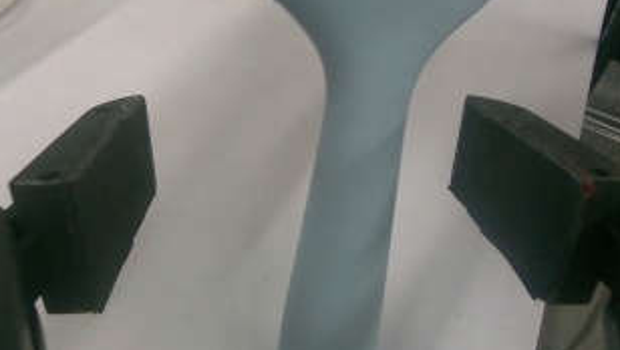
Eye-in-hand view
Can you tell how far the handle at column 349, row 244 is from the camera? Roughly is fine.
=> 10 cm
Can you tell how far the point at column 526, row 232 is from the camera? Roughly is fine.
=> 8 cm
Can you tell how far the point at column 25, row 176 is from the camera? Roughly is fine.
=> 7 cm
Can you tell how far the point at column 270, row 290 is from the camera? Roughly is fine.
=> 17 cm
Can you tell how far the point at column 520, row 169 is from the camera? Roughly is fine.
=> 8 cm
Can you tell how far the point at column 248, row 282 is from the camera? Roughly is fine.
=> 17 cm
